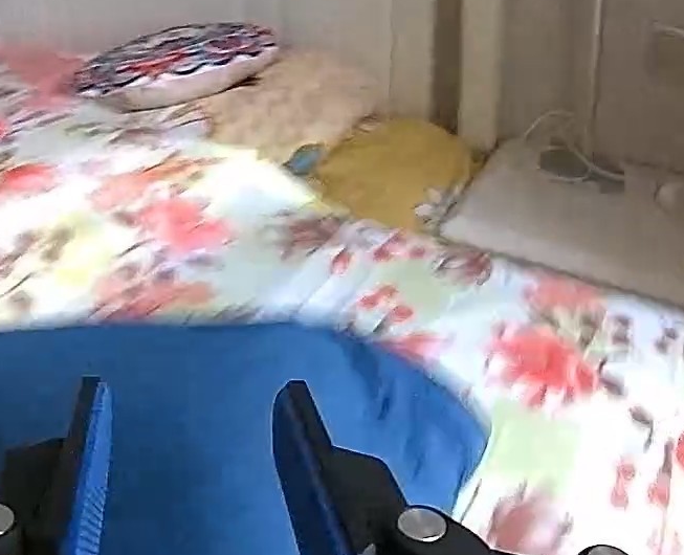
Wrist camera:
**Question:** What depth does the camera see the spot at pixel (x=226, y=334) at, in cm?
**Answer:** It's roughly 27.4 cm from the lens.

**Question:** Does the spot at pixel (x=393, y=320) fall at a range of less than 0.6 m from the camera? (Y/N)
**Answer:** Y.

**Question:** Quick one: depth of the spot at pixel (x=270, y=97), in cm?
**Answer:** Looks like 101.4 cm.

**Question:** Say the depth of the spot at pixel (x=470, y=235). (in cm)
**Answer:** It's roughly 84.4 cm from the lens.

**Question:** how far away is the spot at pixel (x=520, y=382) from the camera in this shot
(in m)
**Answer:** I'd say 0.378 m.

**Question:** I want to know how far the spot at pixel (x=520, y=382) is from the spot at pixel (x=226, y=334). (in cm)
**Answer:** Approximately 19.4 cm.

